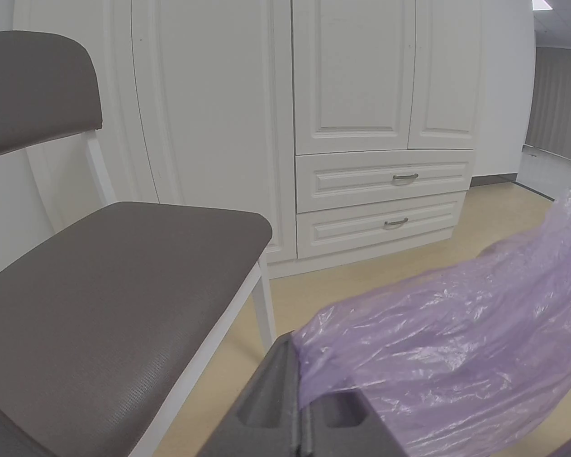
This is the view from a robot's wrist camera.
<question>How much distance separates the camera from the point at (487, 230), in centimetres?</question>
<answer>103.9</answer>
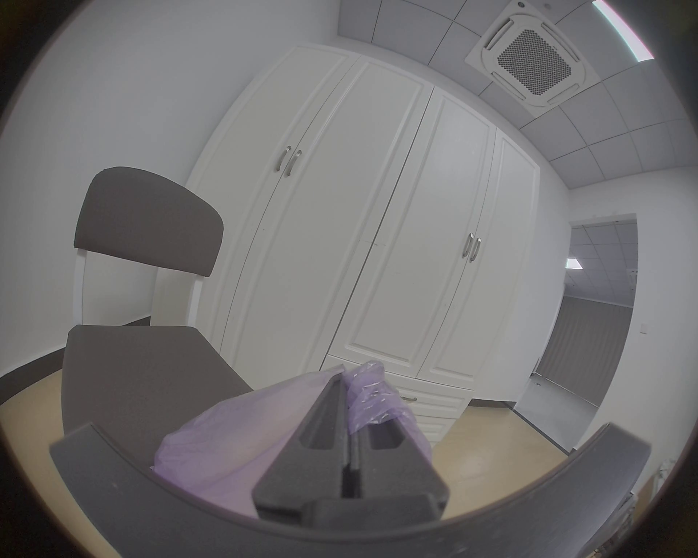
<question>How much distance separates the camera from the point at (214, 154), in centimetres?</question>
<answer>56.6</answer>
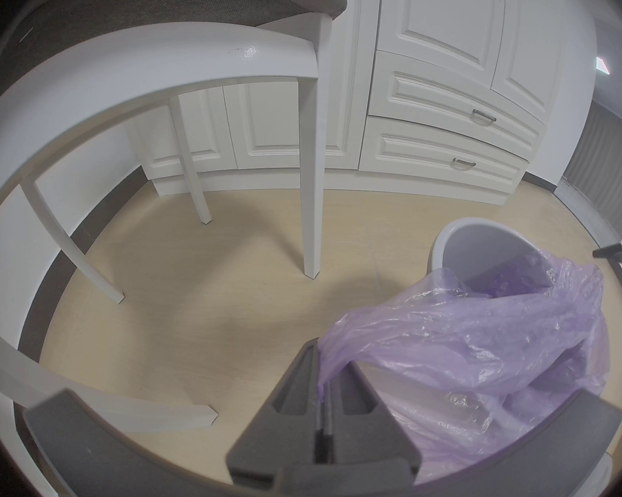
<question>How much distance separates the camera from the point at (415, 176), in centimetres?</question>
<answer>59.0</answer>
